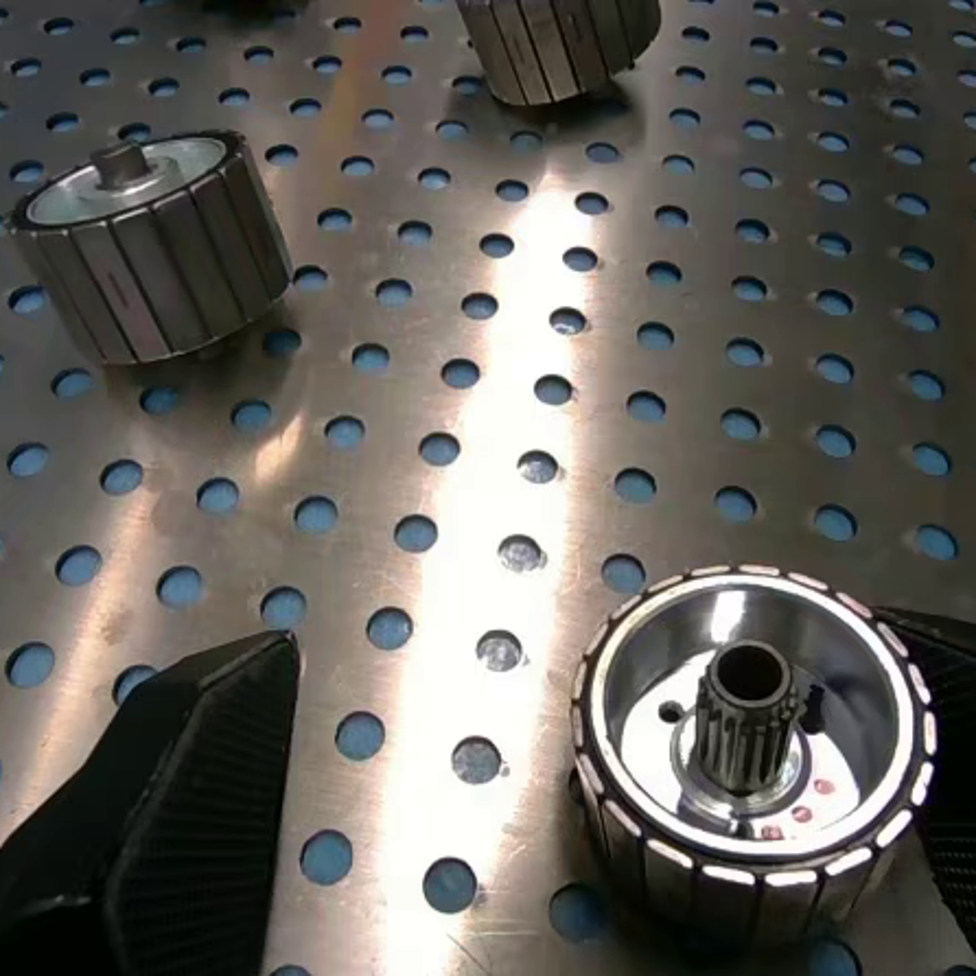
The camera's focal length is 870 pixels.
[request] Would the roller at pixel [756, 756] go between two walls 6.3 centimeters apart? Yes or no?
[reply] Yes
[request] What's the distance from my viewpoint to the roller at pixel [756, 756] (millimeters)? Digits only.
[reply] 88
